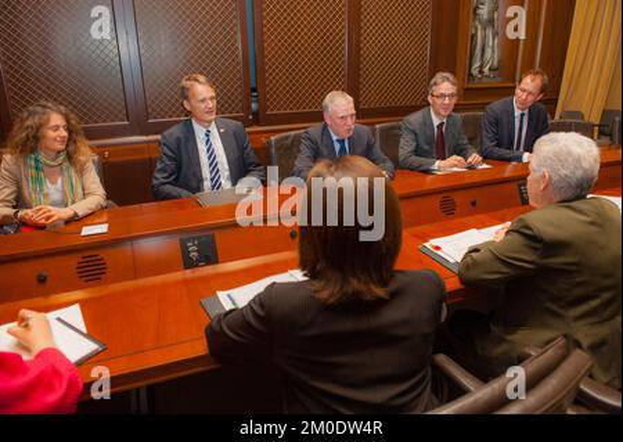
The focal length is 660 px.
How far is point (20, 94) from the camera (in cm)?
366.2
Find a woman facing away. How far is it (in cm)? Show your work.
Position in the image: (342, 311)
Endpoints: (328, 410), (364, 158)
Size in pixels = sqrt((364 - 328)^2 + (410 - 158)^2) = 255 px
Real size ≈ 58.3 cm
Depth = focal length * real size / size in pixels = 660 * 58.3 / 255 = 150.9 cm
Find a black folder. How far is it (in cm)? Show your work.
Position in the image: (439, 258)
Endpoints: (420, 245), (457, 270)
Size in pixels = sqrt((457 - 420)^2 + (270 - 245)^2) = 45 px
Real size ≈ 14.3 cm
Depth = focal length * real size / size in pixels = 660 * 14.3 / 45 = 209.7 cm
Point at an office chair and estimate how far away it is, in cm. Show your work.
Position in the image: (539, 377)
Endpoints: (429, 412), (587, 372)
Size in pixels = sqrt((587 - 429)^2 + (412 - 372)^2) = 163 px
Real size ≈ 33.2 cm
Depth = focal length * real size / size in pixels = 660 * 33.2 / 163 = 134.4 cm
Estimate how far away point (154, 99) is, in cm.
394.7
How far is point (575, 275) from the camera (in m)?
1.686
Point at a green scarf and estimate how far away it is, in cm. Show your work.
Position in the image: (40, 179)
Endpoints: (26, 164), (82, 193)
Size in pixels = sqrt((82 - 26)^2 + (193 - 164)^2) = 63 px
Real size ≈ 26.6 cm
Depth = focal length * real size / size in pixels = 660 * 26.6 / 63 = 278.7 cm
